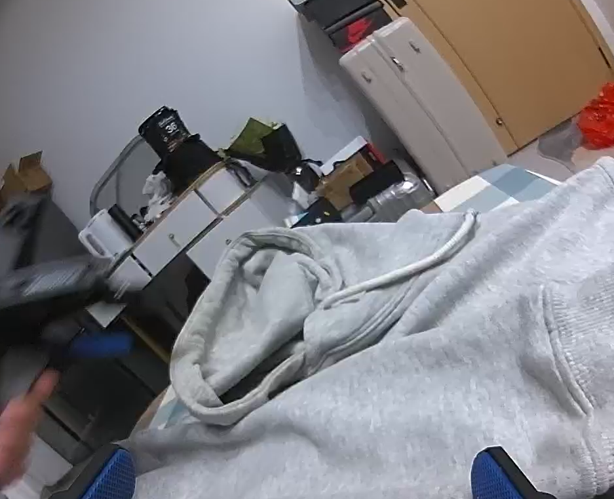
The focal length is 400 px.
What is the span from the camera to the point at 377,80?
109.7 centimetres

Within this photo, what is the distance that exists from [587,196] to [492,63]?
1.469 m

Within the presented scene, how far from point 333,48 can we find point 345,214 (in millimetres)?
780

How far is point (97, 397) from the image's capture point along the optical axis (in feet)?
5.513

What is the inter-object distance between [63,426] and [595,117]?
120.67 inches

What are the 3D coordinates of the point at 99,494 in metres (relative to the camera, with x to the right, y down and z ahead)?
(-0.052, 0.057, 0.075)

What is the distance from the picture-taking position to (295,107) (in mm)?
1531

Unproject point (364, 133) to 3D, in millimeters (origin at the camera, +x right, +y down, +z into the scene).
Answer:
(222, -466, 1540)

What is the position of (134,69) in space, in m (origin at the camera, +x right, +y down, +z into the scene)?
(-0.730, -0.820, 1.514)

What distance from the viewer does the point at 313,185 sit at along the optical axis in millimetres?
1269

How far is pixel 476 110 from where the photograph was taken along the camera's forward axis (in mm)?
1081

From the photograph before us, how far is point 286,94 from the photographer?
4.967 feet

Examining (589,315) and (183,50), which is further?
(183,50)

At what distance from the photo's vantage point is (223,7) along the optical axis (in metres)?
1.397

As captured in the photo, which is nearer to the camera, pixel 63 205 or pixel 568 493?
pixel 568 493

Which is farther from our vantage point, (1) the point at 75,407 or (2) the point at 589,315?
(1) the point at 75,407

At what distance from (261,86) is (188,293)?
98.2 cm

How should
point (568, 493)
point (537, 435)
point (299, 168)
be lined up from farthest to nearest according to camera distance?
point (299, 168), point (537, 435), point (568, 493)

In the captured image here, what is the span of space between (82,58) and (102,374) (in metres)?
1.488

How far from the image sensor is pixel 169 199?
4.547ft

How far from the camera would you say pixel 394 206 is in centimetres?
99.8

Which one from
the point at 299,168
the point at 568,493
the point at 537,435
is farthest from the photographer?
the point at 299,168

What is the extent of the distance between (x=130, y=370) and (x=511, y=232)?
1.701 m
